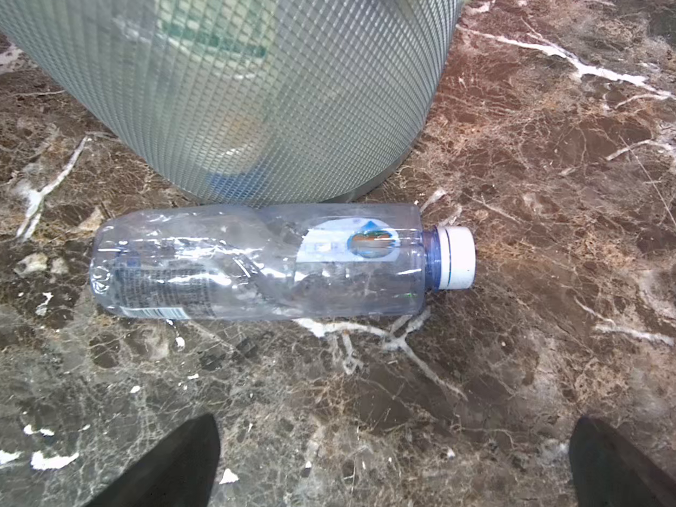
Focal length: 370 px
[request] For the shortest reach from an image edge to the white cap at pixel (460,257), should the arm enter from the left or right edge?
(A) right (B) left
[reply] A
[request] Suppose the image were accidentally flipped top-to-bottom. On which side of centre would the bin at pixel (213,64) then be, left or right?
(A) left (B) right
[reply] A
